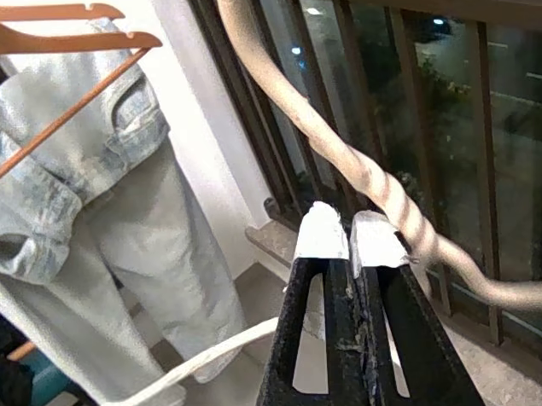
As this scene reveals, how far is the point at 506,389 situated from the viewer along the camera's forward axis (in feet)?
3.693

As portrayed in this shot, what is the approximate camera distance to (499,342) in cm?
115.2

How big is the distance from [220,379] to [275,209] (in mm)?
567

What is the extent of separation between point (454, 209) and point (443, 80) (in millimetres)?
280

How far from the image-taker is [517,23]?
623 mm

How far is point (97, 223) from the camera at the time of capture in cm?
99.0

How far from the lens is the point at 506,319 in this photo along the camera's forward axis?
111.7cm

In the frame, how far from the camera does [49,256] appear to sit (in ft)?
2.790

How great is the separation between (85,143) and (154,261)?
11.25 inches

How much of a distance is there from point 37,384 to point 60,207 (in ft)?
1.996

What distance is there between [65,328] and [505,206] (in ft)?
2.546

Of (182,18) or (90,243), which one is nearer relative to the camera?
(90,243)

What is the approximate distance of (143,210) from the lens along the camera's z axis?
101.1 centimetres

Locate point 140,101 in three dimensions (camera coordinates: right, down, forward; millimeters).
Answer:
(-207, -160, 917)

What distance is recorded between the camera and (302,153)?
1410 millimetres

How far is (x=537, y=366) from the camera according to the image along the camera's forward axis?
1.098 metres

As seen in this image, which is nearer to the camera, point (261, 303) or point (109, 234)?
point (109, 234)

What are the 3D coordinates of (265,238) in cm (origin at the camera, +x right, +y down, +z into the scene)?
(-1.4, 11.2, 174.7)

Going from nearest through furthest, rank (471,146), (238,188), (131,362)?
(471,146) < (131,362) < (238,188)

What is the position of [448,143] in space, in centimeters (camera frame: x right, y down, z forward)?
(29.3, -9.7, 91.1)

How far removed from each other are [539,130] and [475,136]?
102 mm

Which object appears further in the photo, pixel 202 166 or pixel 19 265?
pixel 202 166

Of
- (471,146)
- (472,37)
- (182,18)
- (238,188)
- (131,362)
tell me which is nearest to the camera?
(472,37)
